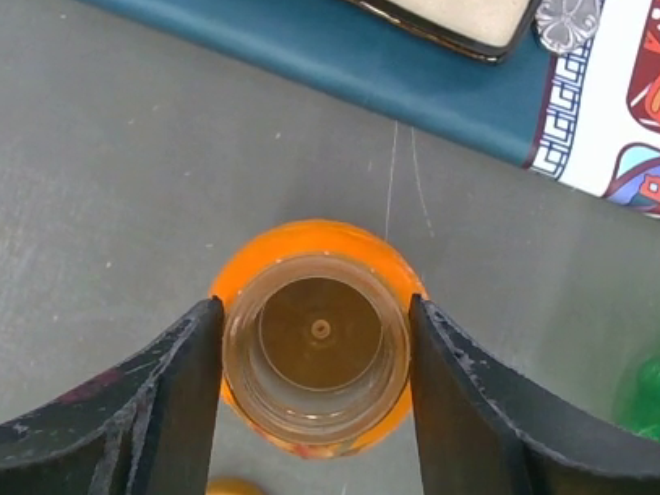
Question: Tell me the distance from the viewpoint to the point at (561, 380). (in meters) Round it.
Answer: approx. 0.24 m

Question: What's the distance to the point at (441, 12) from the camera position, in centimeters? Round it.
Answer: approx. 22 cm

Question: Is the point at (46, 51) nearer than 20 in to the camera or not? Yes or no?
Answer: yes

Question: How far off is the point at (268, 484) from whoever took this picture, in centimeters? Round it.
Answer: approx. 24 cm

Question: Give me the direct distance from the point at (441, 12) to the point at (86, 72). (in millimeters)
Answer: approx. 136 mm

